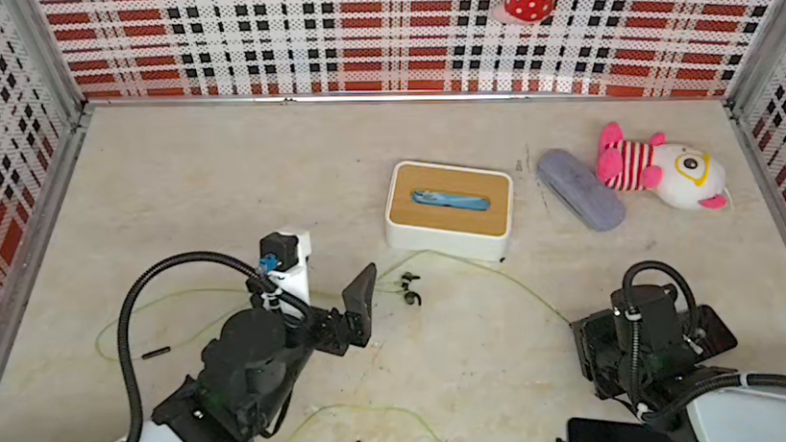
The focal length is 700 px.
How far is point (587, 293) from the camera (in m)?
1.00
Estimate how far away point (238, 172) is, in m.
1.15
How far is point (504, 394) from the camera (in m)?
0.91
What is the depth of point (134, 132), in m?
1.21
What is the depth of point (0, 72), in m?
1.06
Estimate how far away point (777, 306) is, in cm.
98.0
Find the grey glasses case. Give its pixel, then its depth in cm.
(571, 179), 108.6 cm
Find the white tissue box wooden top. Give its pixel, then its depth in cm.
(431, 208), 106.3 cm
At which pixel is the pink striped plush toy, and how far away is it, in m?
(685, 177), 1.025 m
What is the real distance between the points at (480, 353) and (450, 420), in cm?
10.1
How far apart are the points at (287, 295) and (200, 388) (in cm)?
11.4
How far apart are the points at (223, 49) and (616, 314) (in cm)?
78.2
